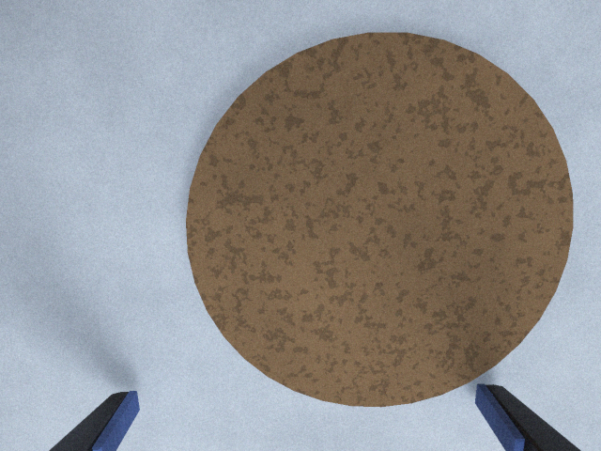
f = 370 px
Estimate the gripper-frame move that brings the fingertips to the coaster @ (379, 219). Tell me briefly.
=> Shift 1.9 cm right, 5.4 cm up and 0.0 cm back.
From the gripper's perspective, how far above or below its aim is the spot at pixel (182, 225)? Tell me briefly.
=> Go 5.1 cm up.
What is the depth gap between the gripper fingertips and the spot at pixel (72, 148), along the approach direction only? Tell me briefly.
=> 0.6 cm in the pointing direction.
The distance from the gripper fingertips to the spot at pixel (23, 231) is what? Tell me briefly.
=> I'd put it at 9.3 cm.
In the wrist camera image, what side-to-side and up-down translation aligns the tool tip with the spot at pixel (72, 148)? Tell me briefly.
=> 6.2 cm left and 7.1 cm up in the gripper's frame.
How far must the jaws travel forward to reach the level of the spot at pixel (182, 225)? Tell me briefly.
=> Estimated 0.5 cm.
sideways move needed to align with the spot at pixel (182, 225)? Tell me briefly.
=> 3.4 cm left, more or less.
